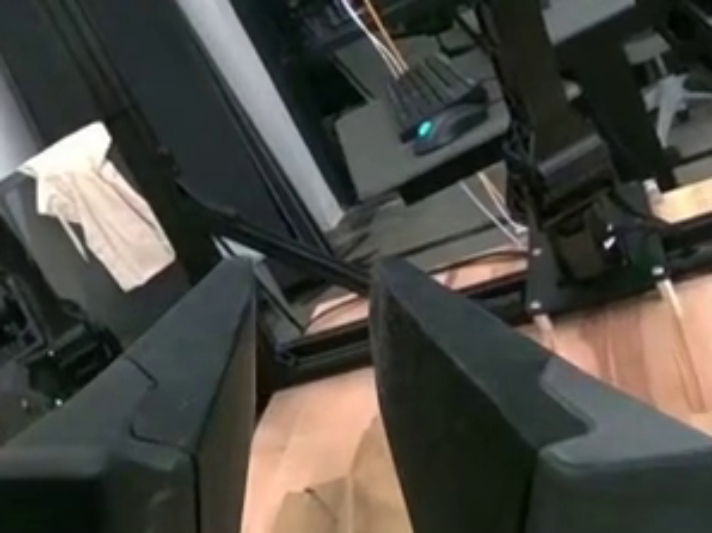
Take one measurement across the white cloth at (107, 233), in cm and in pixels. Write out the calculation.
Actual size ≈ 43.4 cm
Opposite edges: (58, 144), (137, 286)
Size in pixels = √((137 − 58)² + (286 − 144)²) = 162 px
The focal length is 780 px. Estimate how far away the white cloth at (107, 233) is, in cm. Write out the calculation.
Depth = focal length × actual size / size in pixels = 780 × 43.4 / 162 = 209.0 cm
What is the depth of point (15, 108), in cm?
343.4
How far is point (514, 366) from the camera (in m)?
0.072
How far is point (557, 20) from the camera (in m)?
1.201
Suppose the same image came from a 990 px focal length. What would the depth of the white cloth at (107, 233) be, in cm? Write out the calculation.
Depth = focal length × actual size / size in pixels = 990 × 43.4 / 162 = 265.2 cm
